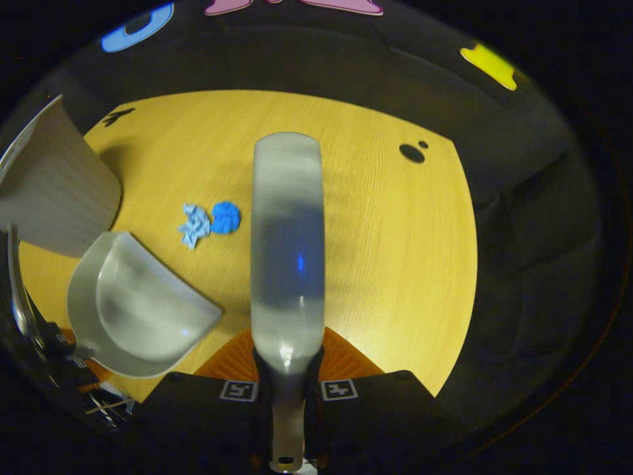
(1) Determine whether pixel 374,294 or the broom at 287,251 is closer to the camera.
Solution: the broom at 287,251
(2) Determine whether pixel 192,115 or pixel 163,197 is closer to the camera.
Solution: pixel 163,197
(3) Determine whether pixel 249,373 or pixel 440,289 is closer to the camera.
Solution: pixel 249,373
(4) Determine whether pixel 311,218 or pixel 389,302 is closer to the camera.
Solution: pixel 311,218
(5) Please estimate how far the broom at 287,251 lies from pixel 311,218. Measure in cm.
Solution: around 2.1 cm
